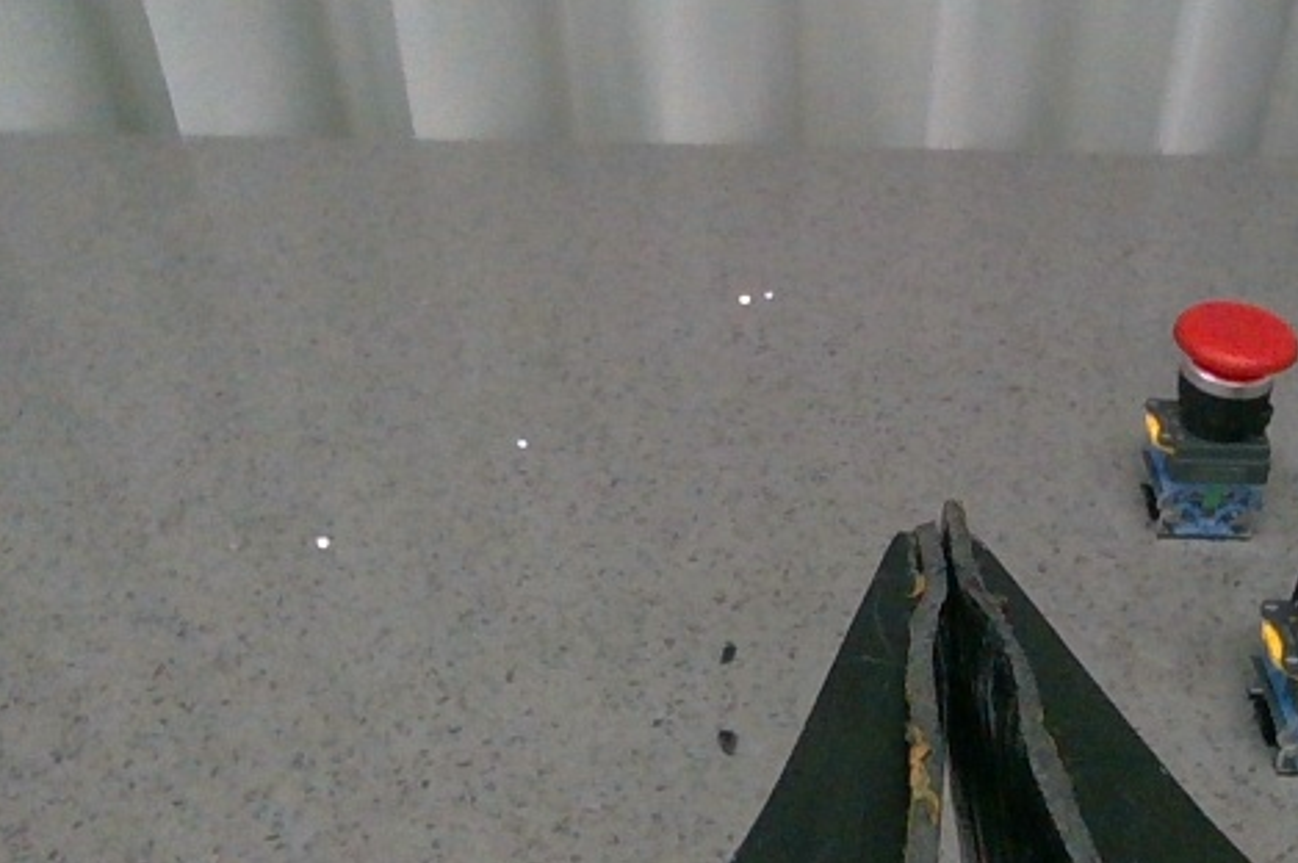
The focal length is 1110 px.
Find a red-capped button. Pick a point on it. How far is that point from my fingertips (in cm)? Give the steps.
Where the fingertips would meet: pixel (911, 553), depth: about 10.2 cm
Red-capped button: pixel (1232, 338), depth: about 34.2 cm
Ahead = object depth - fingertip depth = 34.2 - 10.2 = 24.0 cm
Right of the fingertips: about 12.1 cm
Down from the fingertips: about -1.6 cm
Straight-line distance = sqrt(ahead^2 + right^2 + down^2) = sqrt(24.0^2 + 12.1^2 + (-1.6)^2) = 26.9 cm
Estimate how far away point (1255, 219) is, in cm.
58.8
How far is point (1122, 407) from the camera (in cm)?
43.7
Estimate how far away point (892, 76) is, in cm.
65.4
